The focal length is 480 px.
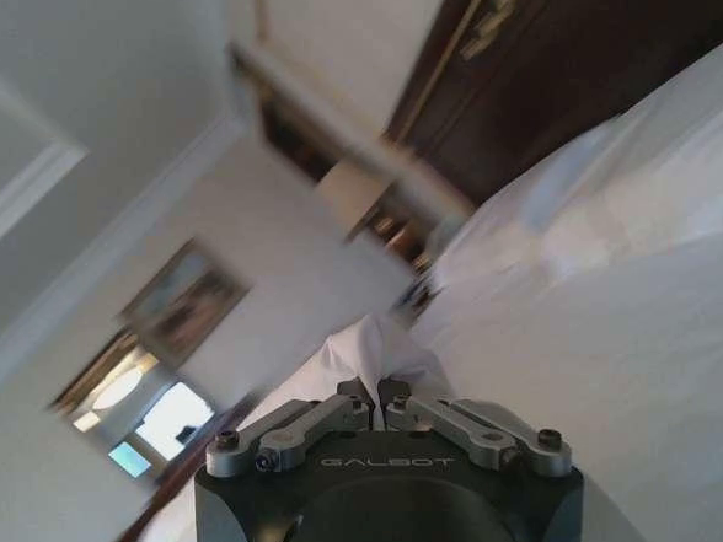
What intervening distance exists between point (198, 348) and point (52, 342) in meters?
1.16

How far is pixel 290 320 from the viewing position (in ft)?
13.35

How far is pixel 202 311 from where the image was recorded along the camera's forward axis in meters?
3.92

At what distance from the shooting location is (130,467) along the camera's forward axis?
11.878ft

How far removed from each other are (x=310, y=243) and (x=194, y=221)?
39.63 inches

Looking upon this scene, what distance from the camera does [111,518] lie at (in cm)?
355.2

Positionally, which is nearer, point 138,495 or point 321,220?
point 138,495

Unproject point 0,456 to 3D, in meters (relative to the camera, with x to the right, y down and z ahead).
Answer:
(-2.734, 1.408, 3.519)

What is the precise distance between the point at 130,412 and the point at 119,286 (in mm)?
1016

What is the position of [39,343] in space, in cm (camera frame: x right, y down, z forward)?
(-257.1, 58.0, 374.2)

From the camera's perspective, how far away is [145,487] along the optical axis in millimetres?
3608

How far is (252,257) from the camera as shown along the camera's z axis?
4121mm

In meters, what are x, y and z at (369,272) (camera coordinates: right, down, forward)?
(0.069, 0.010, 4.315)

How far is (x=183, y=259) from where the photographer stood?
397.8 cm

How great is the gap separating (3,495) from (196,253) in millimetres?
2282

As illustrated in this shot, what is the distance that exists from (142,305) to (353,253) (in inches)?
72.21

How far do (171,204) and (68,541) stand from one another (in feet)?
8.90

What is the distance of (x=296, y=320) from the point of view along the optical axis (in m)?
4.09

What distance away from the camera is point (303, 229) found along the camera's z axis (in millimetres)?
4294
